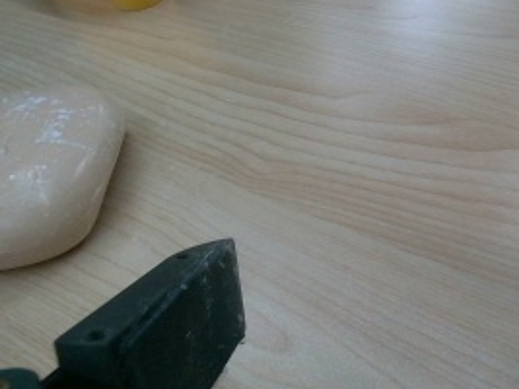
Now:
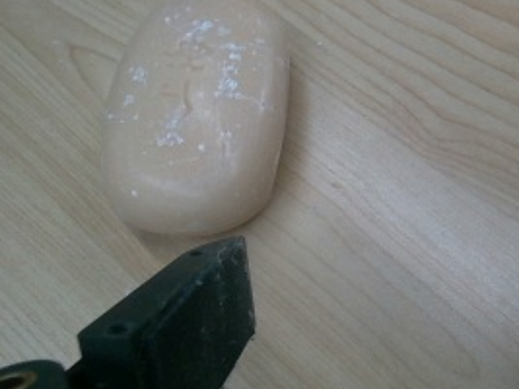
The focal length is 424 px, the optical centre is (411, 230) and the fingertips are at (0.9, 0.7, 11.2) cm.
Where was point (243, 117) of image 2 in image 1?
[63, 155]
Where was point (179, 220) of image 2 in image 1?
out of view
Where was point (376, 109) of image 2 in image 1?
[206, 161]
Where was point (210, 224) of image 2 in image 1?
[17, 250]
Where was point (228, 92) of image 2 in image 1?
[50, 139]
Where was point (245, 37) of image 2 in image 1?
[77, 105]
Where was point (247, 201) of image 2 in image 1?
[59, 221]
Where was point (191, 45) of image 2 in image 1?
[22, 112]
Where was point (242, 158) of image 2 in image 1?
[55, 184]
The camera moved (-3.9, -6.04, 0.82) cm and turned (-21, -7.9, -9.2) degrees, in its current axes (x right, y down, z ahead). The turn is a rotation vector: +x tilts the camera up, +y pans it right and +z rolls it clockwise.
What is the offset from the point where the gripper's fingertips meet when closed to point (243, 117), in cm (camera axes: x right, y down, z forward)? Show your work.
In image 1: (63, 155)
Lens distortion: small
Without the rotation = (63, 155) rotated by (21, 7.9, 9.2) degrees = (134, -64)
Disparity in y = -64 − 117 = -181 px
Pixels from centre = -64 − 230 = -294 px
Depth = (focal length × move down − pixels from centre × move ahead) / disparity = (424 × (-6.04) − (-294) × 0.82) / (-181) = (-2560.96 − (-241.08)) / (-181) = -2319.88 / (-181) = 12.8 cm
Right of the camera = (x − centre x) × depth / focal length = (243 − 411) × 12.8 / 424 = -5.1 cm
Down from the camera = (y − centre y) × depth / focal length = (117 − 230) × 12.8 / 424 = -3.4 cm
Offset = (right, down, depth) − fingertips = (-5.1, -3.4, 12.8) − (0.9, 0.7, 11.2) = (-6.0, -4.1, 1.6) cm
Would the fingertips close on that exact spot? no
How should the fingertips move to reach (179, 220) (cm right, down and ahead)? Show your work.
In image 1: out of view, so can't triangulate
Depth by eye ≈ 12.5 cm
Right of the camera = (x − centre x) × depth / focal length = (179 − 411) × 12.5 / 424 = -6.8 cm
Down from the camera = (y − centre y) × depth / focal length = (220 − 230) × 12.5 / 424 = -0.3 cm
Offset = (right, down, depth) − fingertips = (-6.8, -0.3, 12.5) − (0.9, 0.7, 11.2) = (-7.7, -1.0, 1.3) cm
Would the fingertips close on that exact spot? no
